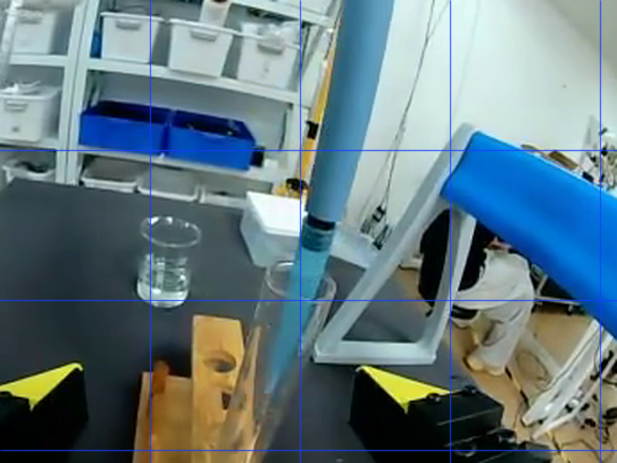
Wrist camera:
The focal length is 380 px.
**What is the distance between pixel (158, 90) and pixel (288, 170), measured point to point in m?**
about 0.94 meters

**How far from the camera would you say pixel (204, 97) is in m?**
about 2.14 meters

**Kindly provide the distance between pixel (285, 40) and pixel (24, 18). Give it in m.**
about 1.25 meters

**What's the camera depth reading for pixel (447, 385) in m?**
about 0.40 meters

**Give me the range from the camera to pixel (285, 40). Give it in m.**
about 1.52 meters

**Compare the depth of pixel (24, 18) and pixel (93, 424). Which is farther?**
pixel (24, 18)

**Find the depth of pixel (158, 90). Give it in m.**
about 2.03 meters

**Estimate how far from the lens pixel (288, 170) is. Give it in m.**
about 1.99 meters

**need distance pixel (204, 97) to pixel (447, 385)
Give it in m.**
about 2.15 meters

